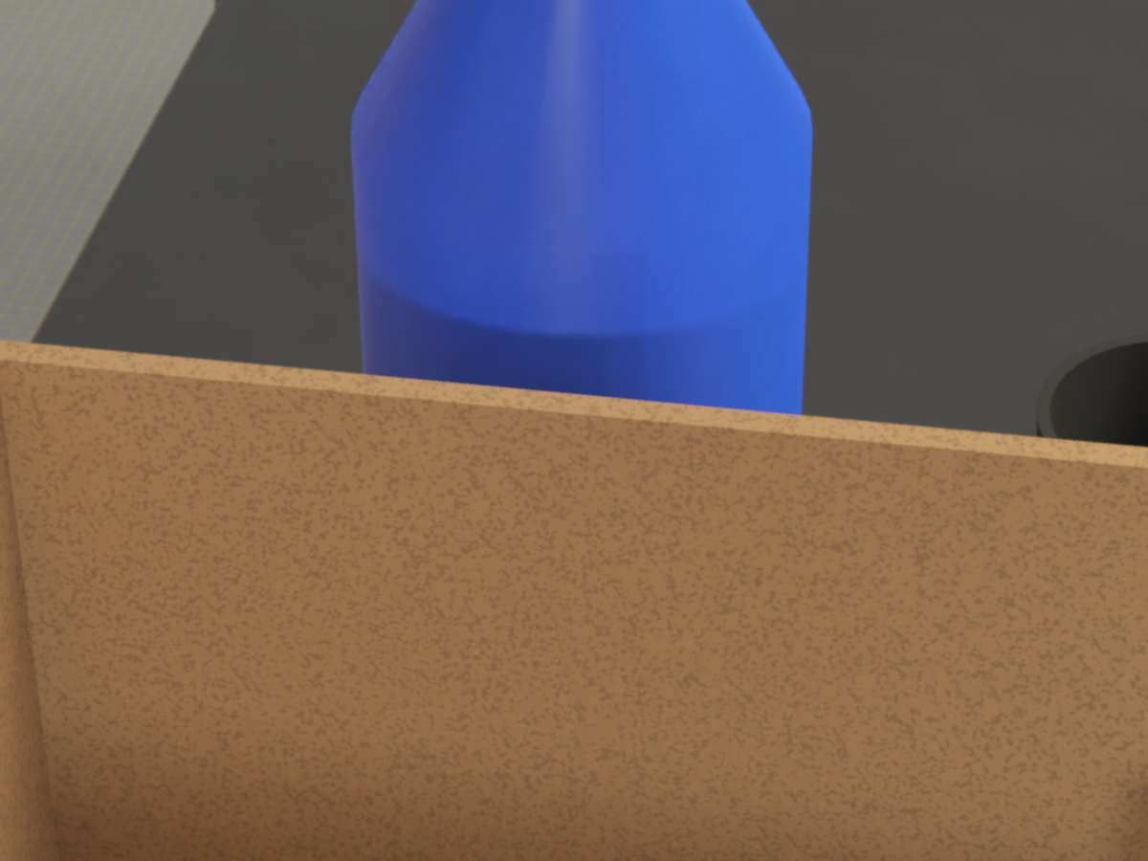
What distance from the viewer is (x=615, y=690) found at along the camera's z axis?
0.687 m

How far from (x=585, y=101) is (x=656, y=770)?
130 mm

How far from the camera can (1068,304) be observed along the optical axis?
1.052 meters

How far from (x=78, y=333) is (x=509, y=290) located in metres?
0.393

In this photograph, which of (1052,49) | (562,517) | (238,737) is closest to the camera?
(562,517)

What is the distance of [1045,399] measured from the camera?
82.7 centimetres

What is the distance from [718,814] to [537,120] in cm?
14.0

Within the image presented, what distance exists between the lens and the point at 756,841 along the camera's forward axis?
70.5cm

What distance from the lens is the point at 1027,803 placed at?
68.7cm

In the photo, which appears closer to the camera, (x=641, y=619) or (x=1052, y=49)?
(x=641, y=619)

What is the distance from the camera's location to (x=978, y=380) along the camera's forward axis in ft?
3.359

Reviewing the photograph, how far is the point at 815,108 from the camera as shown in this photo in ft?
3.727

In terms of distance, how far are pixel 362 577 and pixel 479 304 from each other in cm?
5.5

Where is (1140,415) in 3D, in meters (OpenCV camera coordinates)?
(0.132, -0.003, 0.855)

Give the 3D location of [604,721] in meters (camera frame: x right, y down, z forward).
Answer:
(0.006, 0.055, 0.692)

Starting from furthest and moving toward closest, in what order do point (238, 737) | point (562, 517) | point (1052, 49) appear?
point (1052, 49)
point (238, 737)
point (562, 517)

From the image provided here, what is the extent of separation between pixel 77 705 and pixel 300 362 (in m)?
0.329

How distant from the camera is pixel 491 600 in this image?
679 mm

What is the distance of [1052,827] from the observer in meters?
0.690

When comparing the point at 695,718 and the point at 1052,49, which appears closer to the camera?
the point at 695,718

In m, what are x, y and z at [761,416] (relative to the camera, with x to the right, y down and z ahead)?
(0.033, -0.002, 0.648)

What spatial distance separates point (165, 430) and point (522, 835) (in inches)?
4.41
